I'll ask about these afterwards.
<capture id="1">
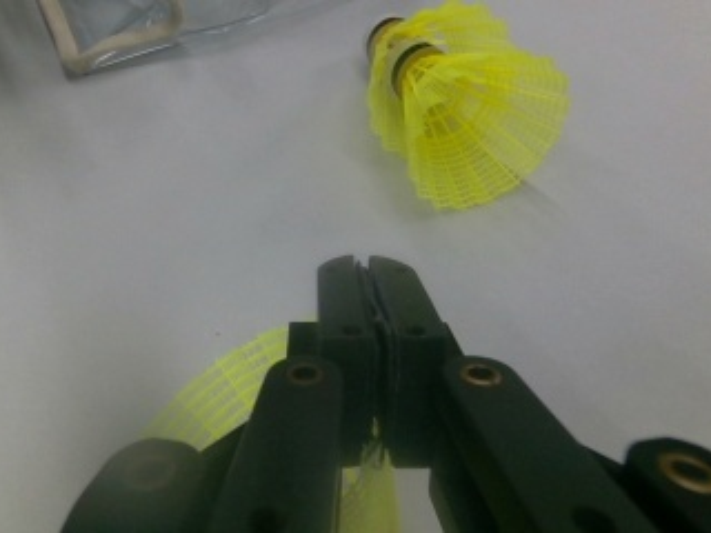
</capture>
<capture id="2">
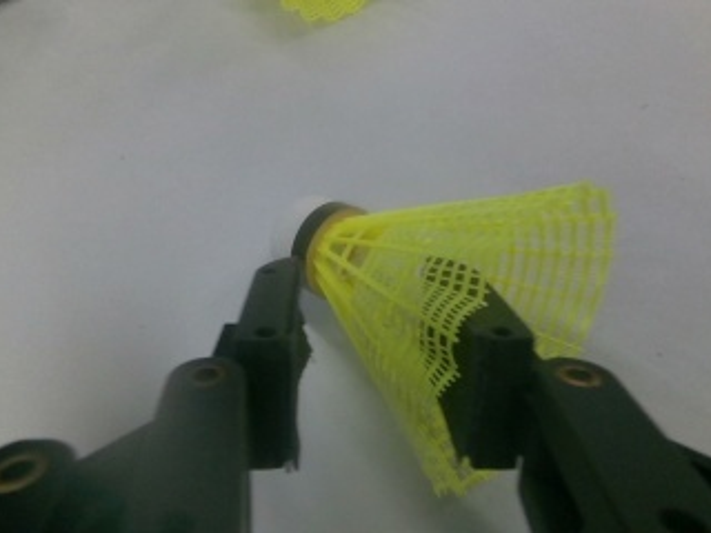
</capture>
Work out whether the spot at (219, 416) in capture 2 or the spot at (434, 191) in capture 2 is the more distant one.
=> The spot at (434, 191) in capture 2
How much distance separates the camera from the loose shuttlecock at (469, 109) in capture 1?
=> 8.5 inches
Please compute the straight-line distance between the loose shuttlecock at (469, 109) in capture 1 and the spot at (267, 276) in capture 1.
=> 4.5 inches
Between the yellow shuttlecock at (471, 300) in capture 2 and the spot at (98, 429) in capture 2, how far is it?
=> 4.3 inches
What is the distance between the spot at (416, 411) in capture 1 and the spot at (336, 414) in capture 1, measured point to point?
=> 0.8 inches
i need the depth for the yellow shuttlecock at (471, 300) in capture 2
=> 3.3 inches
